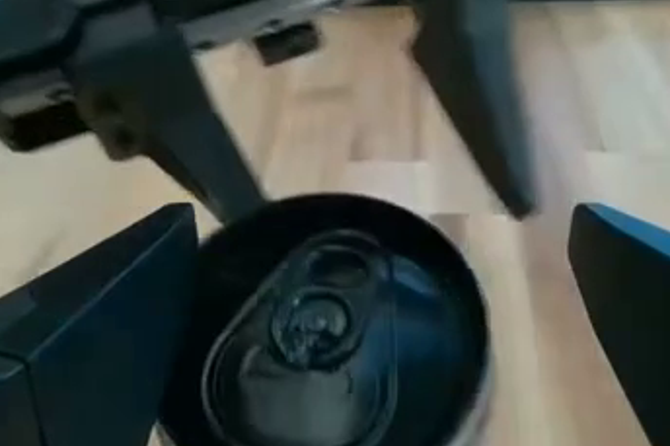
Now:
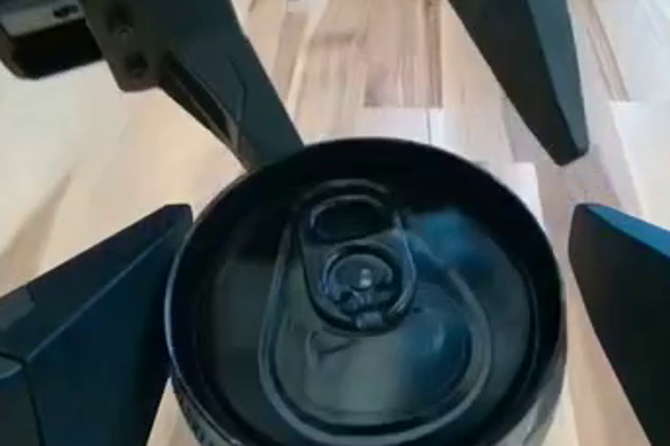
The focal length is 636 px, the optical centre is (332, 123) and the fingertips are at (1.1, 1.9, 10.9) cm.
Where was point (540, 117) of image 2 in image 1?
[498, 177]
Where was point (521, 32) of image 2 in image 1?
[475, 101]
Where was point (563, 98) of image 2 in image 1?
[514, 161]
